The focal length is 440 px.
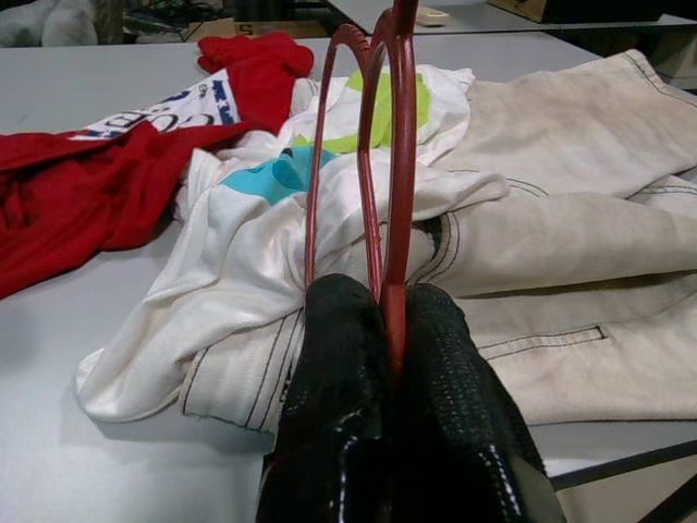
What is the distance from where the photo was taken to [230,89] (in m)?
0.400

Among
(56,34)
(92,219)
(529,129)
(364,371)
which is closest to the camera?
(364,371)

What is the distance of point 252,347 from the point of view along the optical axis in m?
0.177

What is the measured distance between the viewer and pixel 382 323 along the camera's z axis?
75mm

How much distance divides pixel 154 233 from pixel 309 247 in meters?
0.156

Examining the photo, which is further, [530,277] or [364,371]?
[530,277]

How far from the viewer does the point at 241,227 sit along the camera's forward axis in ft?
0.601

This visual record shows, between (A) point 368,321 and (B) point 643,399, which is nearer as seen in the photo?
(A) point 368,321

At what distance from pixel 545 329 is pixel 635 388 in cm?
4.5

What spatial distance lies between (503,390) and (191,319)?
138 millimetres

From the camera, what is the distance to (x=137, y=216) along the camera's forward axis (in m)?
0.272

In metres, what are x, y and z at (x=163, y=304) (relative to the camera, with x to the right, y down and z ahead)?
(-0.078, 0.019, 0.187)

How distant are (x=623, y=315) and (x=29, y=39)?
1.431m

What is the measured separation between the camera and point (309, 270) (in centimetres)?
17.9

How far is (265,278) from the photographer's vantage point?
180 mm

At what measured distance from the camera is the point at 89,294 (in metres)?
0.245

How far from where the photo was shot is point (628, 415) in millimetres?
182

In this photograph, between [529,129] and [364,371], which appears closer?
[364,371]

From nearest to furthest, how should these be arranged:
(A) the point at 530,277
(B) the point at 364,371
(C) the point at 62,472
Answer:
(B) the point at 364,371
(C) the point at 62,472
(A) the point at 530,277

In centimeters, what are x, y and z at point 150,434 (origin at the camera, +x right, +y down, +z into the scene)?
(-8.1, 7.1, 18.1)

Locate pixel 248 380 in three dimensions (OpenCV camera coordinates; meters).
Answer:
(-0.039, 0.047, 0.174)

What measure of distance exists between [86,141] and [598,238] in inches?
13.99

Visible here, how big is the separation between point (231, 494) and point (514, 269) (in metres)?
0.156
